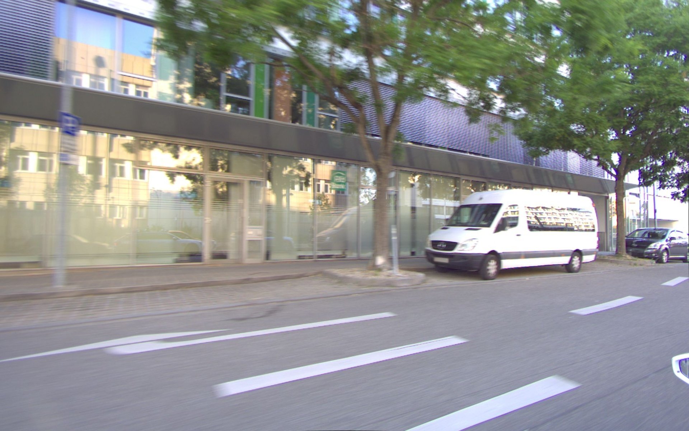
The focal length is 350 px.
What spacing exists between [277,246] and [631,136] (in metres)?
16.5

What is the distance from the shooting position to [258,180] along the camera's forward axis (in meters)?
11.9

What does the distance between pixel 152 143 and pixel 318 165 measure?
222 inches

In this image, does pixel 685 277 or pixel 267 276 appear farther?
pixel 685 277

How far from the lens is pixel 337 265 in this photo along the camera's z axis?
10.3 meters

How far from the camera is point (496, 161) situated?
15093mm

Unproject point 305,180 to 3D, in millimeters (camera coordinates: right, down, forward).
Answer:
(-2004, -1756, 17120)

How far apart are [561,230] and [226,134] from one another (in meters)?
11.0

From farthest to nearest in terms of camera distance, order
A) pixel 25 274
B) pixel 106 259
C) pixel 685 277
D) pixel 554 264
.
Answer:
pixel 554 264 → pixel 685 277 → pixel 106 259 → pixel 25 274

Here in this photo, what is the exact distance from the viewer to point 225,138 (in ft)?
35.1

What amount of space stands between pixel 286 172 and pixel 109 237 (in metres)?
5.53

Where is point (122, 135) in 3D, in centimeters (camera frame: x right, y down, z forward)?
(-628, -222, 987)

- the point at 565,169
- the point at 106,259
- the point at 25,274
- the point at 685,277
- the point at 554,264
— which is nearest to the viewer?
the point at 25,274

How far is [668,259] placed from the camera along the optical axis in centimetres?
1597

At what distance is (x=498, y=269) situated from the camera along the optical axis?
11.5 m

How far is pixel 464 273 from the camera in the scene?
412 inches

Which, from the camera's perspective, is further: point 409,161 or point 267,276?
point 409,161

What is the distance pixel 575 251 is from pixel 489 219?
475 centimetres

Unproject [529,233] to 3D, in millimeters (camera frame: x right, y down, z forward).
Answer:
(5525, 447, 10708)

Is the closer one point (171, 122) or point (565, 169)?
point (171, 122)

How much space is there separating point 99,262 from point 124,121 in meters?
3.69

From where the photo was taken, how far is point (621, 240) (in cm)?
1648

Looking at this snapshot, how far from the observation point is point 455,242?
9640mm
